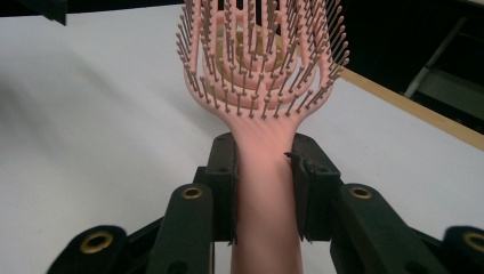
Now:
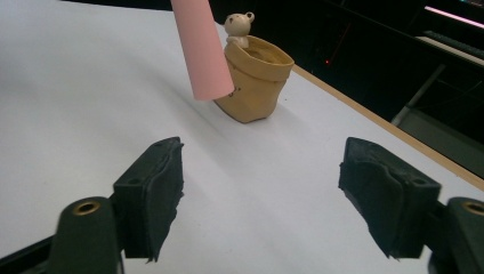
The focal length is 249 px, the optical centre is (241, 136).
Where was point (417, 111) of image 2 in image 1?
[437, 70]
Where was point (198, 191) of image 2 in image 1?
hidden
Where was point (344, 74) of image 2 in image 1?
[354, 41]
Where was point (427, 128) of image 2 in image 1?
[450, 87]
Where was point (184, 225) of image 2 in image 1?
hidden
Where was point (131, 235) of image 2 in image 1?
on the gripper
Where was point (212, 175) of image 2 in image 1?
hidden
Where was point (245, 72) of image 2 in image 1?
hidden
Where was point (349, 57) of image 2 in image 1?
[358, 22]
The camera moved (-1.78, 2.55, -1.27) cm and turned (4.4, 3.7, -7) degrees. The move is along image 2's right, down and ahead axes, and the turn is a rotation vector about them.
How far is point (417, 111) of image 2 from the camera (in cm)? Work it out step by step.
Same point in image 1: (437, 70)
Lens distortion: small
With the camera's turn undone = (437, 70) rotated by (-4.4, -3.7, 7) degrees = (415, 114)
Parallax in y = 114 − 111 = 3 px, too small to triangulate
Estimated depth ≈ 146.1 cm
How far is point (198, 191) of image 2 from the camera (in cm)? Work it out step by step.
Same point in image 1: hidden, so can't triangulate
Estimated depth ≈ 19.6 cm
